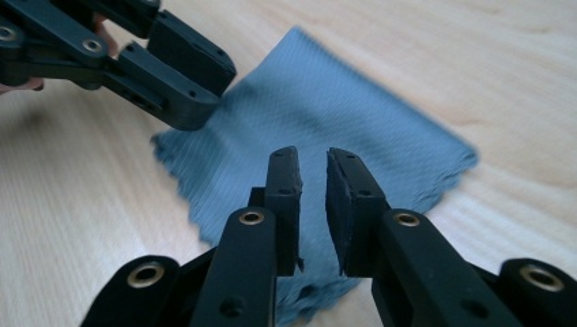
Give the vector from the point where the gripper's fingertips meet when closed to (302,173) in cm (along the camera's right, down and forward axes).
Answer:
(-0.1, -0.1, 3.6)

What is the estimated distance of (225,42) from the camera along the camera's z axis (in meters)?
0.221

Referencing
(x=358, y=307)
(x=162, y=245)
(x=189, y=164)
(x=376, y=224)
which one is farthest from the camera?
(x=189, y=164)

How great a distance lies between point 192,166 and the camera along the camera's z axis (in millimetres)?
162

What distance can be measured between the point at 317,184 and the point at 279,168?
5.9 cm

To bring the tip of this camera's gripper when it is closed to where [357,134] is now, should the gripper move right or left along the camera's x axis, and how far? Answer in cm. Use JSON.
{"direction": "right", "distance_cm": 2.8}

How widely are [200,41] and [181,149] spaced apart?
0.060 m

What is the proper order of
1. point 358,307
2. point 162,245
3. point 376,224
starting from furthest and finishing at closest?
point 162,245
point 358,307
point 376,224

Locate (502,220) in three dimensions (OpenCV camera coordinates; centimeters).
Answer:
(9.5, 2.5, 13.0)

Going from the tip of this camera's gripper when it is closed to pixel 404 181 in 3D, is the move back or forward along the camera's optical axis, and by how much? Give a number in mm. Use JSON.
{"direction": "forward", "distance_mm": 29}

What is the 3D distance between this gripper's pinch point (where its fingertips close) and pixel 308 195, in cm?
2.8

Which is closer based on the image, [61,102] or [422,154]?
[422,154]

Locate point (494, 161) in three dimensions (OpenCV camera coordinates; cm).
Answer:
(10.2, -0.1, 14.5)

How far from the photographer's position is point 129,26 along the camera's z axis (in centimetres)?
14.1

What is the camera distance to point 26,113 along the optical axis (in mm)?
202

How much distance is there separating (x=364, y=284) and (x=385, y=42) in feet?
0.522

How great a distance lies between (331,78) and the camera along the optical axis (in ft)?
0.583

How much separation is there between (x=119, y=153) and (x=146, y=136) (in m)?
0.018

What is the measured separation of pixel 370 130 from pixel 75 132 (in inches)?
7.15

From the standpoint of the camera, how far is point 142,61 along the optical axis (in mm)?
110

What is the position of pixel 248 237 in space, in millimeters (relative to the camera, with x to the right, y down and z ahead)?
(-8, 16, 62)

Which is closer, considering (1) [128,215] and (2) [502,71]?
(1) [128,215]

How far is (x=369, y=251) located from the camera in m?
0.075

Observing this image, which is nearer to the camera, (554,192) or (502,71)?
(554,192)

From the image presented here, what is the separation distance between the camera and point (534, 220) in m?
0.128

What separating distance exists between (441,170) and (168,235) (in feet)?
0.446

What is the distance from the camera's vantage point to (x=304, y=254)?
0.392 ft
